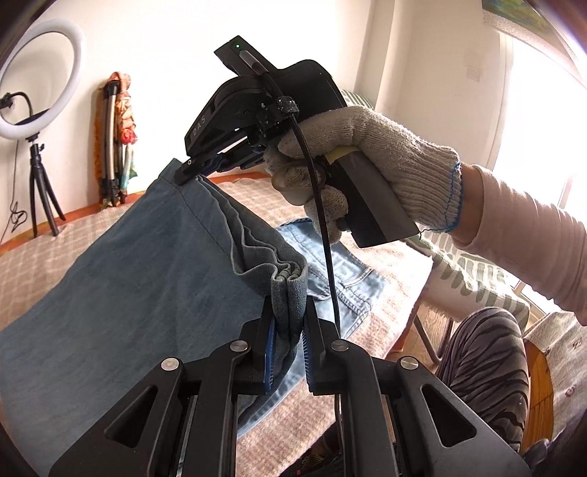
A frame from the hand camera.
Estimate the camera's range to point [341, 57]. Answer in cm.
=> approximately 72.9 centimetres
Estimate the camera's range to the patterned cushion at [469, 272]. Answer in cm.
=> approximately 48.3 centimetres
Estimate the camera's range to the checked bed cover at [374, 257]. Answer in cm.
=> approximately 41.7 centimetres
Estimate the camera's range to point [121, 184]. Answer in cm.
=> approximately 39.8 centimetres
Estimate the camera's range to point [166, 141]. Answer in cm.
=> approximately 49.8 centimetres
Estimate the camera's range to point [423, 349]. Answer in cm.
=> approximately 72.8 centimetres
